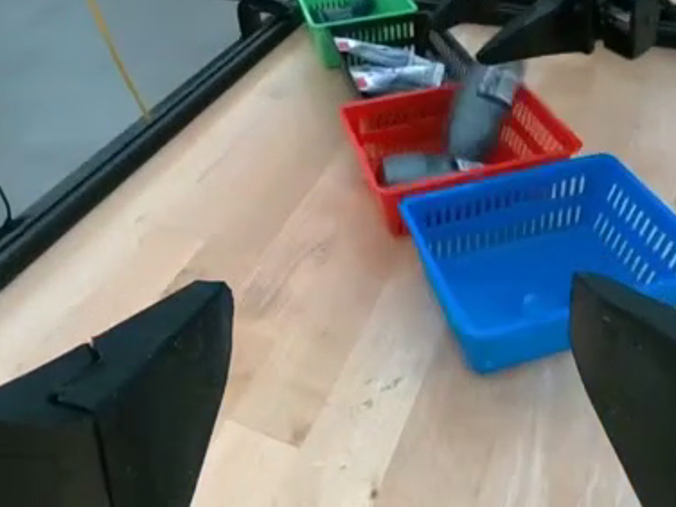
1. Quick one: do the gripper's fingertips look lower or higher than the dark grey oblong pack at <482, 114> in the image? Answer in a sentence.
In the image, the gripper's fingertips appear lower than the dark grey oblong pack at <482, 114>.
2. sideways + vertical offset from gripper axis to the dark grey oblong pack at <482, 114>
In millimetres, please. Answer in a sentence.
It's 91 mm to the right and 40 mm down in the gripper's frame.
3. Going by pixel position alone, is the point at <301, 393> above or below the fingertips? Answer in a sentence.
In the picture, the point at <301, 393> is below the fingertips.
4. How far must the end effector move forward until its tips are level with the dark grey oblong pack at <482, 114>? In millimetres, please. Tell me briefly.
332 mm forward.
